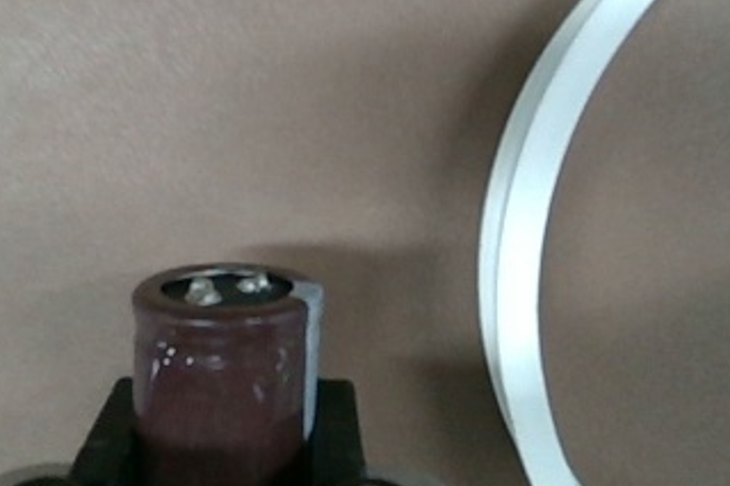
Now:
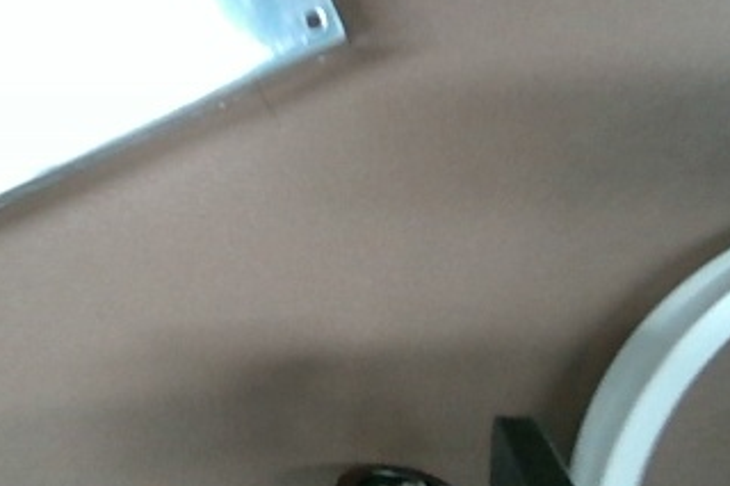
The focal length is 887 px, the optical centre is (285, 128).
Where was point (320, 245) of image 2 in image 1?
[150, 1]
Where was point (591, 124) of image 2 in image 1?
out of view
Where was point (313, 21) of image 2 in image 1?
out of view
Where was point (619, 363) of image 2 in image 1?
[523, 91]
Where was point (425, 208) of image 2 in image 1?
out of view
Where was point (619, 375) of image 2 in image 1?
[523, 101]
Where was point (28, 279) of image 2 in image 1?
out of view
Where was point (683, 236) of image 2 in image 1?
out of view
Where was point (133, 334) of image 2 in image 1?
out of view
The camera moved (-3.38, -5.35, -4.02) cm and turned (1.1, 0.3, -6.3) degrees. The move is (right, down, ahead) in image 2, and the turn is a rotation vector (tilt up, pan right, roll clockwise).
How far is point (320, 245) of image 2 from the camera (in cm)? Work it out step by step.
Match in image 1: (150, 1)
Lens distortion: small
Corrected for the turn = (150, 1) rotated by (-1.1, -0.3, 6.3) degrees = (159, 4)
Shift in y = 4 - 245 = -241 px
Pixels from centre = 4 - 128 = -124 px
Depth = (focal length * move down - pixels from centre * move ahead) / shift = (887 * (-5.35) - (-124) * (-4.02)) / (-241) = (-4745.45 - 498.48) / (-241) = -5243.93 / (-241) = 21.8 cm
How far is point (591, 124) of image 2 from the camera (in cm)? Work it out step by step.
Match in image 1: out of view, so can't triangulate
Depth ≈ 21.1 cm
